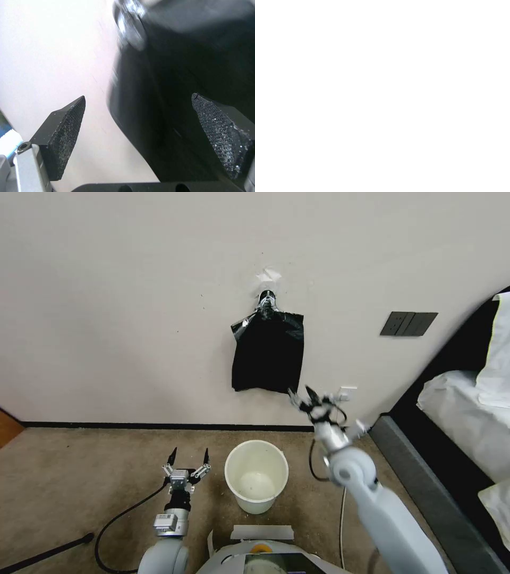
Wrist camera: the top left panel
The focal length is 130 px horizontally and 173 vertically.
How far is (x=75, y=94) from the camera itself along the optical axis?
55.9 cm
